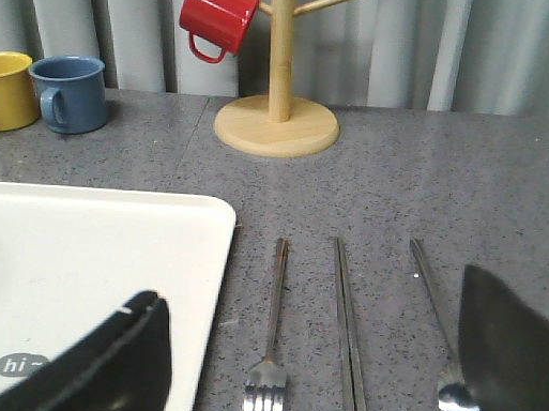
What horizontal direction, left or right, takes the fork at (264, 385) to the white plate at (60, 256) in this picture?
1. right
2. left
2
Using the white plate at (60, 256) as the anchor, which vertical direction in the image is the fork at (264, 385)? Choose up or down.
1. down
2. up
1
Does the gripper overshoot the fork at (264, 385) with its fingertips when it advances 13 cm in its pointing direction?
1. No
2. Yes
1
